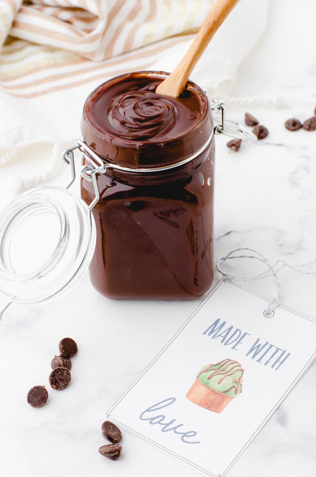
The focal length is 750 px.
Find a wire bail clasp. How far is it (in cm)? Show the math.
Location: (87, 169)
Edges: (76, 141), (97, 201)
Apparent size = √((97 − 76)² + (201 − 141)²) = 64 px
True size ≈ 3.6 cm
Distance from the camera = focal length × true size / apparent size = 750 × 3.6 / 64 = 42.2 cm
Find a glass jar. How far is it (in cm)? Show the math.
Location: (152, 207)
Edges: (146, 71), (155, 298)
Apparent size = √((155 − 146)² + (298 − 71)²) = 227 px
True size ≈ 13.2 cm
Distance from the camera = focal length × true size / apparent size = 750 × 13.2 / 227 = 43.6 cm
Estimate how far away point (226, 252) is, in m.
0.525
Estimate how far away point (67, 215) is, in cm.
42.1
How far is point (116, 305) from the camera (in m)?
0.501
